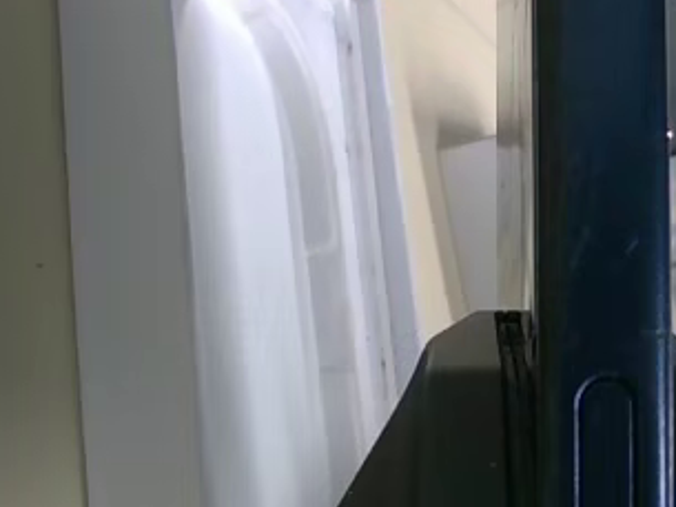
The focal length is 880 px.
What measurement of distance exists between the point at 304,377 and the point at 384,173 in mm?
75

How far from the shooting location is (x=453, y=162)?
1.234 ft

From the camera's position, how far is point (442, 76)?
38.5 cm

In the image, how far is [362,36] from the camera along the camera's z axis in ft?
0.895

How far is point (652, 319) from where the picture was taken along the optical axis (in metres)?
0.058

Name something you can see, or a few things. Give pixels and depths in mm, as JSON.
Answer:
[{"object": "phone", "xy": [599, 60], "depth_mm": 61}]

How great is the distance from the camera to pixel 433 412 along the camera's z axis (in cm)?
7.1

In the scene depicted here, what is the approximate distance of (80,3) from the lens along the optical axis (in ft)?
0.524

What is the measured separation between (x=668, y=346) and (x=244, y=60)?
0.585 ft

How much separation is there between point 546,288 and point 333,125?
198 millimetres

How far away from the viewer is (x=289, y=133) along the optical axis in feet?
0.774

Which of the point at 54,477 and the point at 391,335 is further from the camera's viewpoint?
the point at 391,335

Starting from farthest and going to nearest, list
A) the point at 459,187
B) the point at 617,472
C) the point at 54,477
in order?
the point at 459,187
the point at 54,477
the point at 617,472

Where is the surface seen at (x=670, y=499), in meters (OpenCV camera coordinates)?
(0.023, 0.017, 0.058)

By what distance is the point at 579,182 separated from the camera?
0.198 ft

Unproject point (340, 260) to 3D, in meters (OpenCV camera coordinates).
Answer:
(0.002, 0.002, 0.246)

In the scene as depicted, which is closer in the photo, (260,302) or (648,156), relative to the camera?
(648,156)
